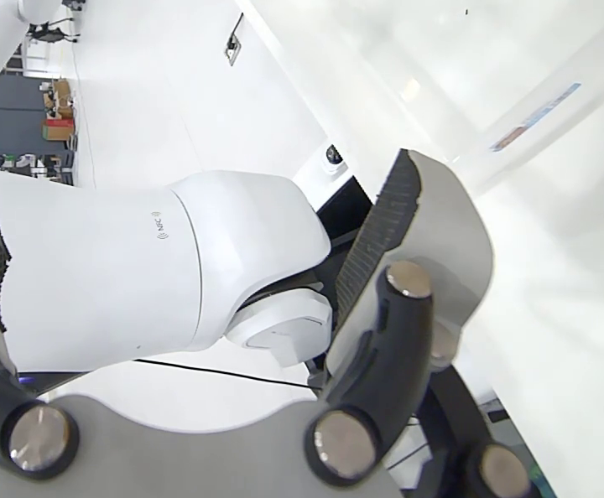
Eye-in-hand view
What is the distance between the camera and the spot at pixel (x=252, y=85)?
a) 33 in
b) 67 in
b
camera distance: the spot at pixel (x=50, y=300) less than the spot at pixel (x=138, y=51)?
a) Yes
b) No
a
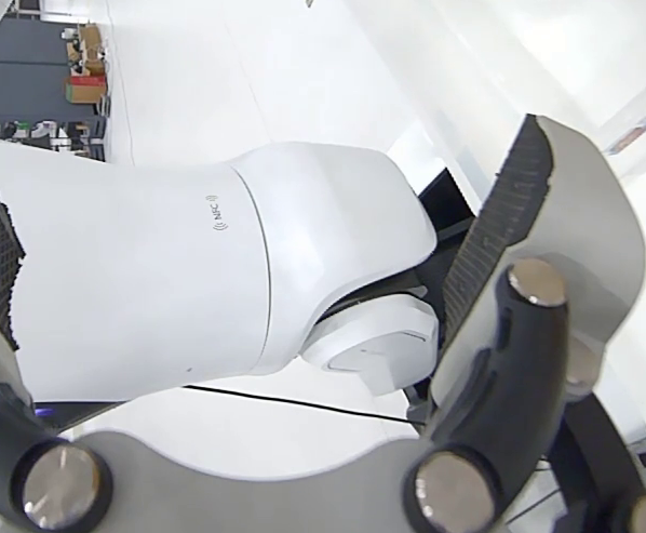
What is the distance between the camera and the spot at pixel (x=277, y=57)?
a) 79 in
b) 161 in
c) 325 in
a
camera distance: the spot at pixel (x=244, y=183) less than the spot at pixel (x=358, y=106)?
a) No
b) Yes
b
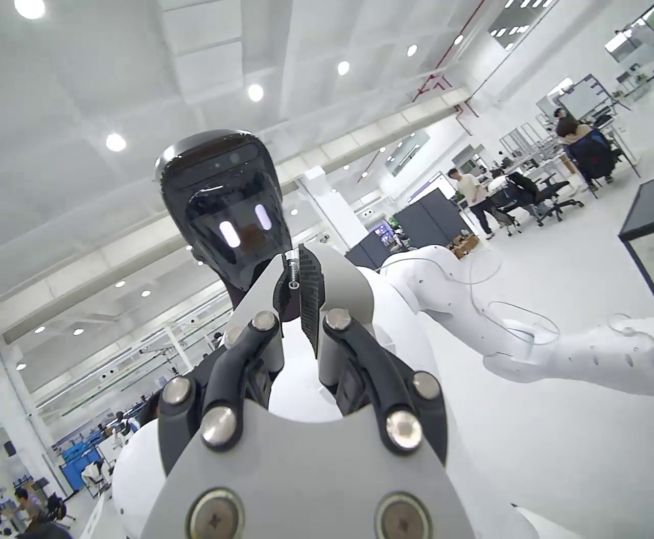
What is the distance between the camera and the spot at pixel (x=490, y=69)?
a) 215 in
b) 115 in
a
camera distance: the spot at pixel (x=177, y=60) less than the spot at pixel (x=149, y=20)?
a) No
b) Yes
a
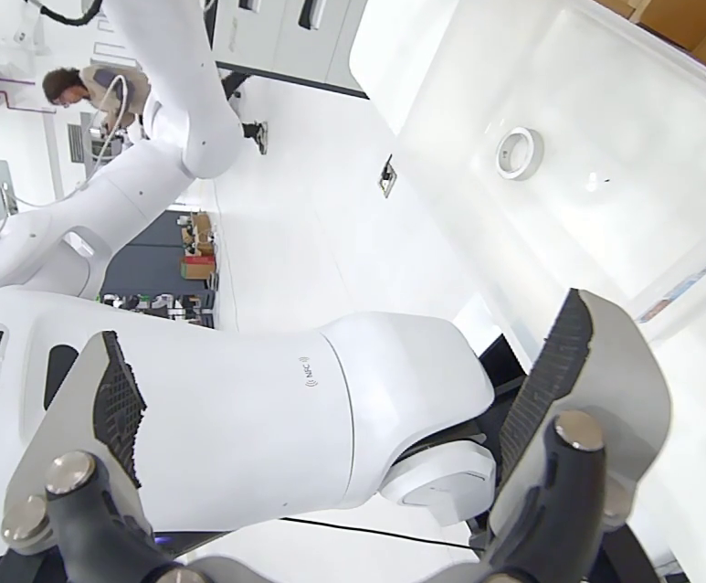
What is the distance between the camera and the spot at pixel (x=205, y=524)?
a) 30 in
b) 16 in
b
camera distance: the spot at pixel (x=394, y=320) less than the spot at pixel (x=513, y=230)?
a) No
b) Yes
a
